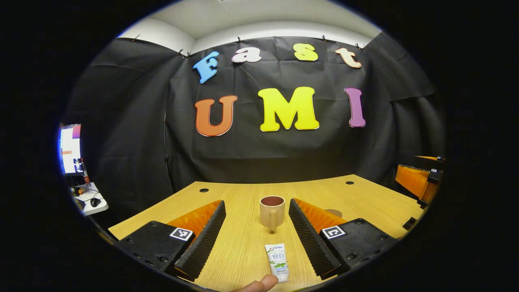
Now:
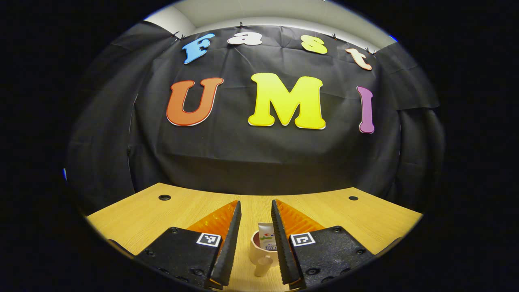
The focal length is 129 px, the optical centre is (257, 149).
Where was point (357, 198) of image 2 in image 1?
[353, 182]
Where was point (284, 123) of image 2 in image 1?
[287, 127]
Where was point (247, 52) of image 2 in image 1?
[251, 70]
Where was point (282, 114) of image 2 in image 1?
[285, 121]
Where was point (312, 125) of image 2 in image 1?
[308, 126]
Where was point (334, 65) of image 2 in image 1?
[325, 69]
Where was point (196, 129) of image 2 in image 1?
[222, 138]
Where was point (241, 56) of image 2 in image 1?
[247, 74]
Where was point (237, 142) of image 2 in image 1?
[254, 144]
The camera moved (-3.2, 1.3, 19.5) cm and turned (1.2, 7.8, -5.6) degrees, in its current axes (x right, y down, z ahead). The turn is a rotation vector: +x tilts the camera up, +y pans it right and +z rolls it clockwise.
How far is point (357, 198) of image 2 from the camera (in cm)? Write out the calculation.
Same point in image 1: (353, 182)
Lens distortion: too large to triangulate
Depth by eye ≈ 42.7 cm
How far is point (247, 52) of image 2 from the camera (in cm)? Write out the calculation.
Same point in image 1: (251, 70)
Lens distortion: too large to triangulate
Depth by eye ≈ 49.8 cm
